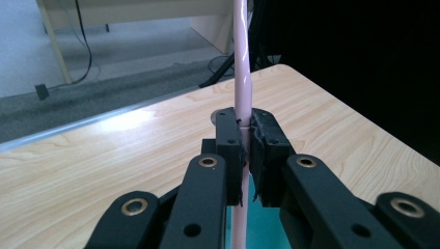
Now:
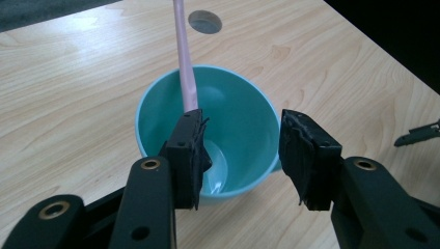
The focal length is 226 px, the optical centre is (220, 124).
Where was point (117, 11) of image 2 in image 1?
[151, 113]
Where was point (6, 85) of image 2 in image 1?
[52, 182]
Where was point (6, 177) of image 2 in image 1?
out of view
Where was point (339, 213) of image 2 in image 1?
on the gripper
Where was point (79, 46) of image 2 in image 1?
[116, 144]
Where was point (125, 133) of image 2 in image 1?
hidden
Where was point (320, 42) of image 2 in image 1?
[333, 134]
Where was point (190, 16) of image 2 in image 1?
[212, 114]
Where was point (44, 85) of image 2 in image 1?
[82, 182]
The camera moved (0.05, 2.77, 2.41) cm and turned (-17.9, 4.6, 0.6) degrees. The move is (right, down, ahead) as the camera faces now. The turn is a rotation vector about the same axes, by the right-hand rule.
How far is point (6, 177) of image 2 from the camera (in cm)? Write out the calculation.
In image 1: out of view, so can't triangulate
Depth by eye ≈ 18.2 cm
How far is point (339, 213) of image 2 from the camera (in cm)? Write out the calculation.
In image 1: it moves with the camera, so can't triangulate
Depth by eye ≈ 7.4 cm
